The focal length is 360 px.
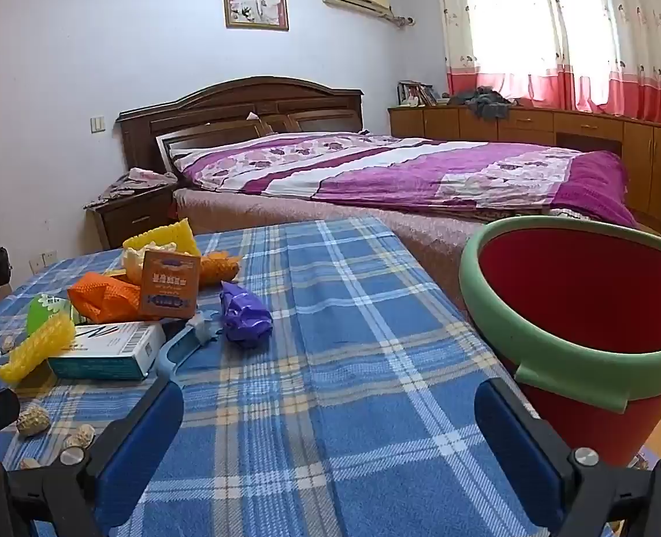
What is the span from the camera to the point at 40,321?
253mm

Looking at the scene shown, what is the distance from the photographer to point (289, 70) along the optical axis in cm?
246.8

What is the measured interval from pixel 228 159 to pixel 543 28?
9.556ft

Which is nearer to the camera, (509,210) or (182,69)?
(509,210)

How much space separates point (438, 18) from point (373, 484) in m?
4.03

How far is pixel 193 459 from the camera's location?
0.486 feet

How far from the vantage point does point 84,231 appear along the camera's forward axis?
5.517 feet

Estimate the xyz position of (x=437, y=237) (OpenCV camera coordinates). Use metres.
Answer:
(0.236, -0.069, 0.758)

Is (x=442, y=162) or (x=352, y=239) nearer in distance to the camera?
(x=352, y=239)

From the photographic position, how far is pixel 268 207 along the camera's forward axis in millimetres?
1188

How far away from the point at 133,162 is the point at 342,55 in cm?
208.1

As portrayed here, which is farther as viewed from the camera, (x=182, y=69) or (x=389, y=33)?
(x=389, y=33)

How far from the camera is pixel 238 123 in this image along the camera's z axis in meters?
2.18

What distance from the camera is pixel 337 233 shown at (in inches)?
18.04

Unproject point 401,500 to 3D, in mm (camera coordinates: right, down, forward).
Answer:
(29, 95, 121)

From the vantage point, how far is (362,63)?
9.889 feet

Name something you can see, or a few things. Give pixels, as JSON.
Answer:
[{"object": "purple quilt", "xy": [413, 168]}]

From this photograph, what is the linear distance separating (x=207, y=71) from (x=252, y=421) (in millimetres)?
2444
